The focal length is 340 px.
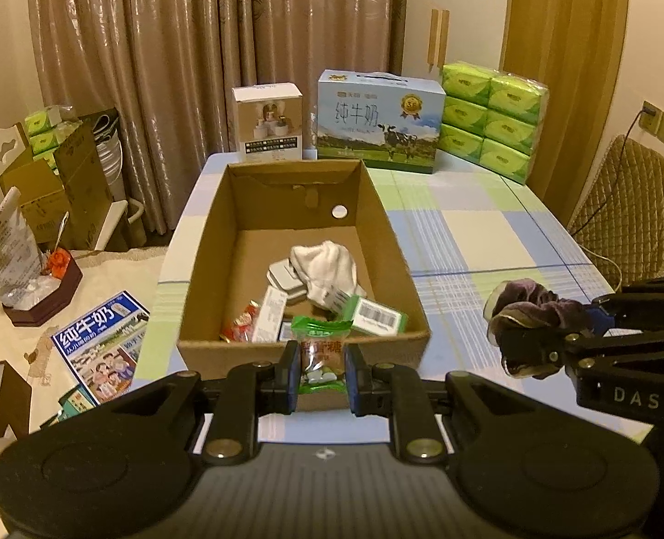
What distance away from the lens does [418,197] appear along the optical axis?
68.7 cm

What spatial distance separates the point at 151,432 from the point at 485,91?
34.44 inches

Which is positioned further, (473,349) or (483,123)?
(483,123)

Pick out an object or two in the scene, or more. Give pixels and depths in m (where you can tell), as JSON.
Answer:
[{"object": "foil bag", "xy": [8, 260]}, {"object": "open cardboard box", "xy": [224, 232]}, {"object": "blue milk carton case", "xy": [378, 117], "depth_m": 0.687}, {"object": "white product box", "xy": [268, 122], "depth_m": 0.634}, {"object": "quilted chair", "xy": [633, 214]}, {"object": "green barcode carton", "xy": [376, 317], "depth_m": 0.303}]

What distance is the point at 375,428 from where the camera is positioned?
339mm

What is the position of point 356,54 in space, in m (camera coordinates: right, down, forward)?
(0.118, -1.010, 1.385)

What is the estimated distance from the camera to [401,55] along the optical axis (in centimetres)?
136.5

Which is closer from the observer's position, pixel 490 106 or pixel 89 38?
pixel 490 106

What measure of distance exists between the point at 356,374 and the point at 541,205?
796 mm

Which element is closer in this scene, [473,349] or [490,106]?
[473,349]

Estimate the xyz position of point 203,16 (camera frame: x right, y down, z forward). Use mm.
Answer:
(-554, -1107, 1119)

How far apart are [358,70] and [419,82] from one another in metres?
0.931

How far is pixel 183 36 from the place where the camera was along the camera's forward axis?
116.6 centimetres

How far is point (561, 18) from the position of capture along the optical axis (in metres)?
0.587

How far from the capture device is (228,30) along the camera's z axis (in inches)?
45.79

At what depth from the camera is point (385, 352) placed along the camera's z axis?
28.3 centimetres

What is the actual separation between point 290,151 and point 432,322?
461 millimetres

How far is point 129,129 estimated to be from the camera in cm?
134.2
